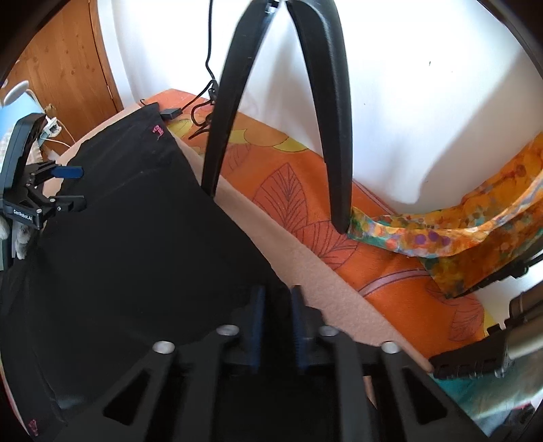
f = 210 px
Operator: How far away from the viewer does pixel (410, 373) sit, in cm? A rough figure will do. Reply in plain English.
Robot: Its depth is about 5 centimeters.
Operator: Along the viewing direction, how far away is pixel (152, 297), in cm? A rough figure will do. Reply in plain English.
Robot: About 12 centimeters.
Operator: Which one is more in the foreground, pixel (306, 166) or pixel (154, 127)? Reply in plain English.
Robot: Pixel (306, 166) is nearer.
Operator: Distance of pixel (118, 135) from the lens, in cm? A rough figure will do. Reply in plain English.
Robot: The depth is 24 centimeters.
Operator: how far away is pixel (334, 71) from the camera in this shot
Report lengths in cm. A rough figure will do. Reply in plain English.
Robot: About 7 centimeters from the camera.
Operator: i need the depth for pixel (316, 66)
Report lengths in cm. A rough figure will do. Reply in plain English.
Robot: 7 centimeters, roughly.
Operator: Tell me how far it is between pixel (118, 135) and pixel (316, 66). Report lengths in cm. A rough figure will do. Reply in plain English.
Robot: 33 centimeters
